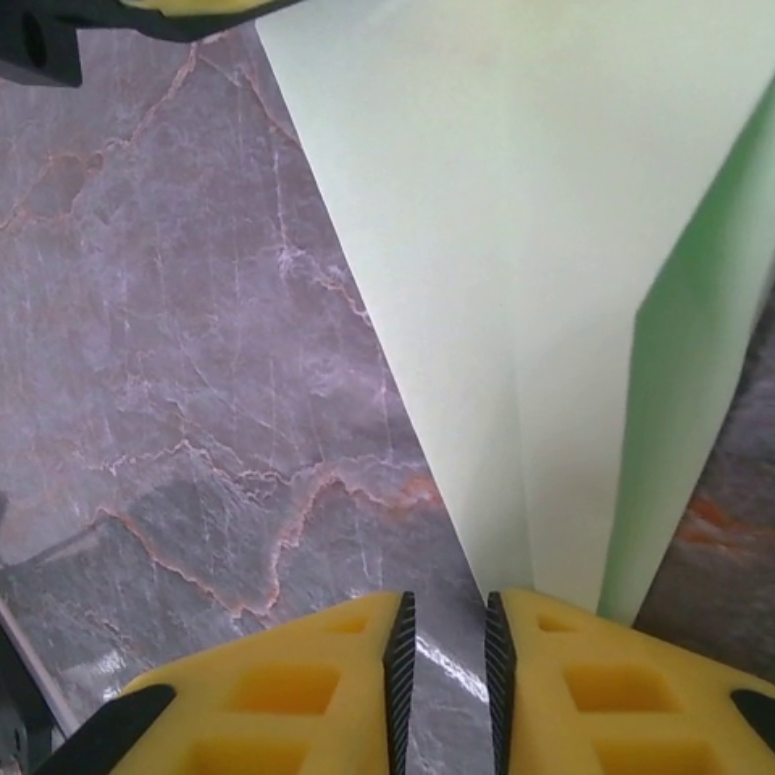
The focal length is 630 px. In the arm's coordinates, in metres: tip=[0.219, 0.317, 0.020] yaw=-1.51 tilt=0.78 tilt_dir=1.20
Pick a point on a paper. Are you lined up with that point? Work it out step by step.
Paper: at (515, 157)
Spot straight below the gripper: (481, 603)
Gap right in the image: about 0.005 m
Gap up in the image: about 0.066 m
Image right, in the arm's axes = (cos(yaw), sin(yaw)) = (cos(-1.51), sin(-1.51)) = (0.061, -0.998)
Image up, in the arm's axes = (-sin(yaw), cos(yaw)) = (0.998, 0.061)
Move = gap right * image right + gap up * image up = 0.005 * (0.061, -0.998) + 0.066 * (0.998, 0.061) = (0.066, -0.001) m
Goal = tip + move = (0.219, 0.317) + (0.066, -0.001) = (0.285, 0.316) m
Distance to move = sqrt(0.066^2 + (-0.001)^2) = 0.066 m
Lined up (within 0.02 m)? 0.066 >= 0.02, so no
